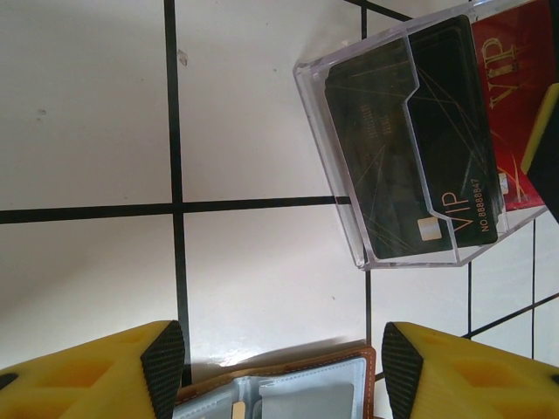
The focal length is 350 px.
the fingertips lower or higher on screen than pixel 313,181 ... lower
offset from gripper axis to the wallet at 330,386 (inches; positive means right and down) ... [0.9, 2.8]
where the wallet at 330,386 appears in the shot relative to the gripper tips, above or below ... below
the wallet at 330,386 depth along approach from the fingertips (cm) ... 3.9
